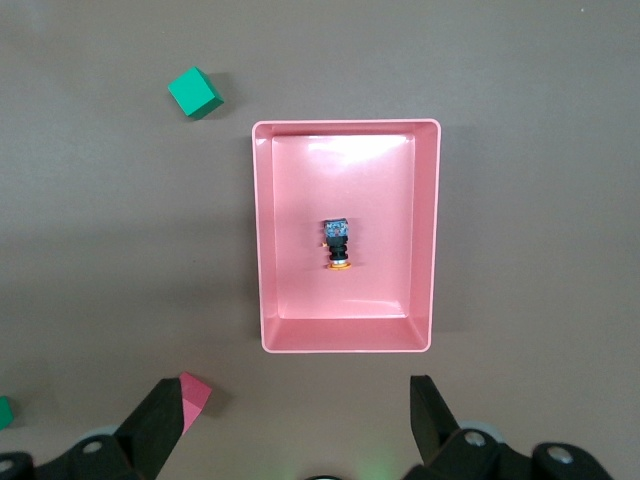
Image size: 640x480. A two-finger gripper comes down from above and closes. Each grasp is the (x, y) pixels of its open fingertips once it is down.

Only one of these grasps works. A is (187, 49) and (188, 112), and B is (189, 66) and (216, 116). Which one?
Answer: B

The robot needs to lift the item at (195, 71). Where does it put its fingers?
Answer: [[179, 109], [218, 80]]

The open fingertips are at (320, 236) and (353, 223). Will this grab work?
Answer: Yes

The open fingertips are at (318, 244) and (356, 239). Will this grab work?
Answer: Yes

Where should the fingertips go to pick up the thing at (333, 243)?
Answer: [[320, 243], [353, 240]]

